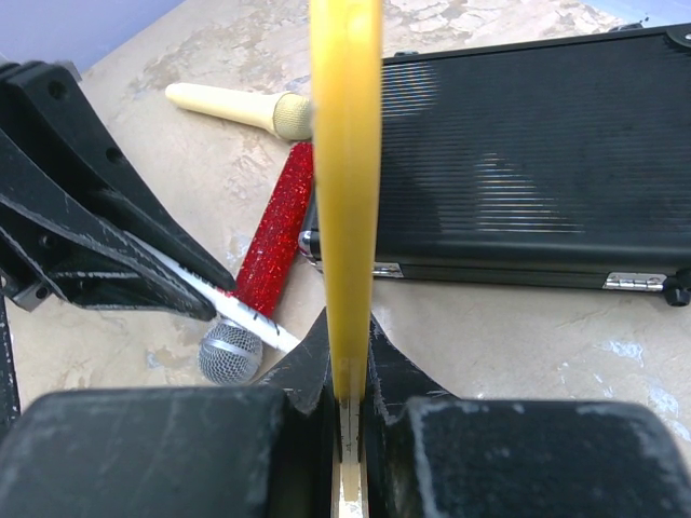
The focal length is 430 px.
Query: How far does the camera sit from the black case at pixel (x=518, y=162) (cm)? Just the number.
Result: 30.0
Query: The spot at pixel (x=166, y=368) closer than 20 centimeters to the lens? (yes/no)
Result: no
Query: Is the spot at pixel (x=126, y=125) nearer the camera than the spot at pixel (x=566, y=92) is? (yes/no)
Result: no
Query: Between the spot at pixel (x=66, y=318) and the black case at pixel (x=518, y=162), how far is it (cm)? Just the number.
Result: 46.4
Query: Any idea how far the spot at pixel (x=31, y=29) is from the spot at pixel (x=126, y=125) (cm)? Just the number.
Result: 24.3
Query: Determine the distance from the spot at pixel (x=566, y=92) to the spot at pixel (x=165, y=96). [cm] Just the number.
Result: 50.2
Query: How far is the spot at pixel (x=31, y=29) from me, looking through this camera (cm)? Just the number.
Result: 62.8
